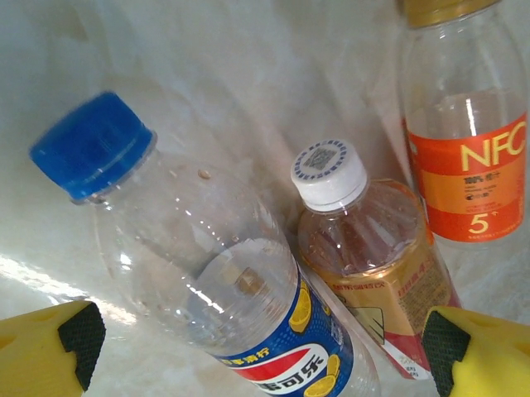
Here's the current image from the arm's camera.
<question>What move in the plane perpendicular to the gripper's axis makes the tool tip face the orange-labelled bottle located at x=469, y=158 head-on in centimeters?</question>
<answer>10.9 centimeters to the right and 1.8 centimeters up to line up with the orange-labelled bottle located at x=469, y=158.</answer>
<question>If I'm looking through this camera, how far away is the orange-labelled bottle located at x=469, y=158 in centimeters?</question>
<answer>17.0 centimeters from the camera.</answer>
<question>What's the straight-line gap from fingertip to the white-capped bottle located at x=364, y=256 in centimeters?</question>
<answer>About 7.2 centimeters from the white-capped bottle located at x=364, y=256.</answer>
